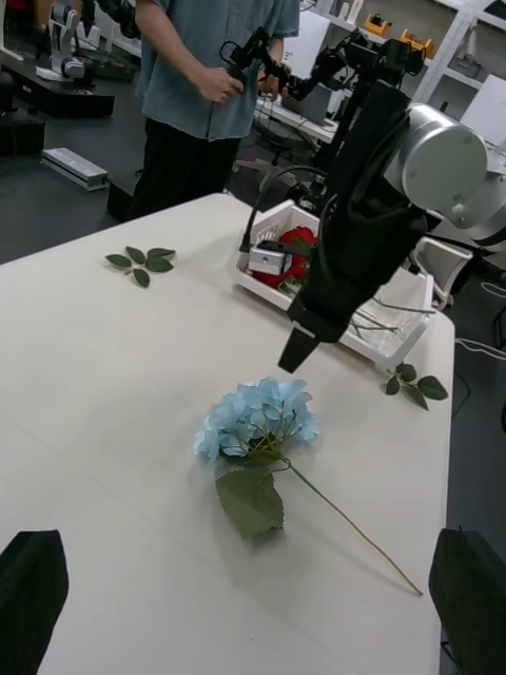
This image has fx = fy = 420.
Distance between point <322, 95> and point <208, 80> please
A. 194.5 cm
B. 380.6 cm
A.

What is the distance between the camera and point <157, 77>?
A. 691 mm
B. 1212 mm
B.

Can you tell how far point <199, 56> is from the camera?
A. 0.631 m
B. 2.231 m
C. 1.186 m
C.

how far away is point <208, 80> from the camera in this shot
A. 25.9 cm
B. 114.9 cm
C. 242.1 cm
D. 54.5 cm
B.

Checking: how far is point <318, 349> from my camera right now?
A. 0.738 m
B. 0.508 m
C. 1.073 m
A.

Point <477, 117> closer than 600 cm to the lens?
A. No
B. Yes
B.

